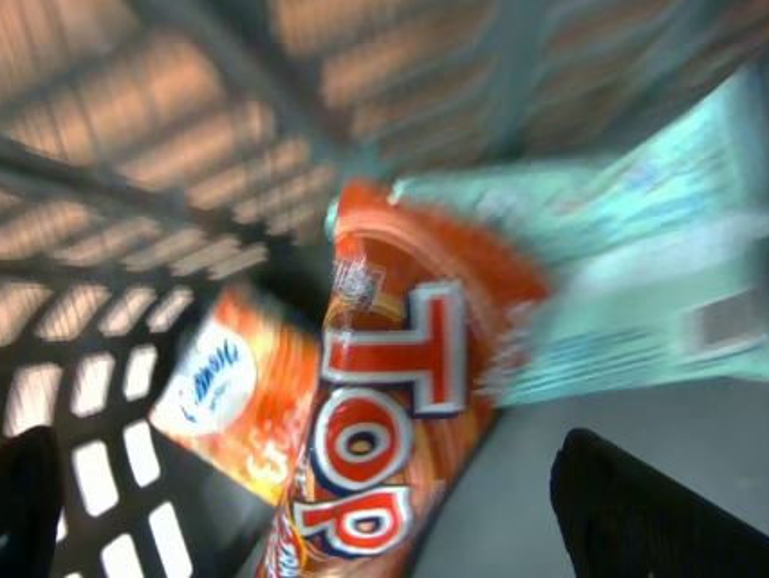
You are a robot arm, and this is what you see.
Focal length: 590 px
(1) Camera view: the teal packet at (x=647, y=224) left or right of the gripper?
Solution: right
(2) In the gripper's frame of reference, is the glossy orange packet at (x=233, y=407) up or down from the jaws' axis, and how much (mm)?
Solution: down by 52
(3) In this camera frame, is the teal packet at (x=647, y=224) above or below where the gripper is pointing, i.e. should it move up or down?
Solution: up
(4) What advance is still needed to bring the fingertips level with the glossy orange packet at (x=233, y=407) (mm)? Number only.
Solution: 74
